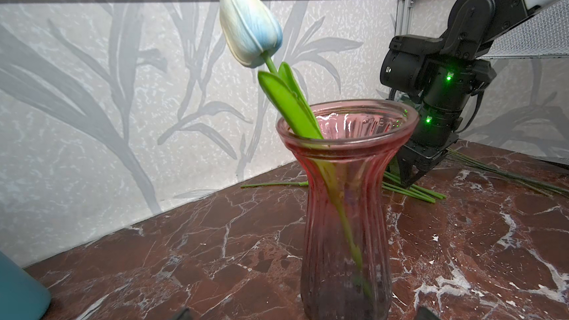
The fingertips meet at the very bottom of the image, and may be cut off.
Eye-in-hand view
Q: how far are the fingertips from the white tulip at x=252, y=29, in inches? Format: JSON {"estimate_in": 5.9}
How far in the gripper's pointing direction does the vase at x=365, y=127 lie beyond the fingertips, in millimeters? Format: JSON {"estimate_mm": 138}
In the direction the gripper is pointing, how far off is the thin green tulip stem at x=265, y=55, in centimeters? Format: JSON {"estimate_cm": 10.8}
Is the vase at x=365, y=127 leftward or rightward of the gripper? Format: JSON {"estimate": "right"}
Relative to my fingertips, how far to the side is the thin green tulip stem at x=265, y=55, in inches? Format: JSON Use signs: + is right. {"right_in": -1.0}
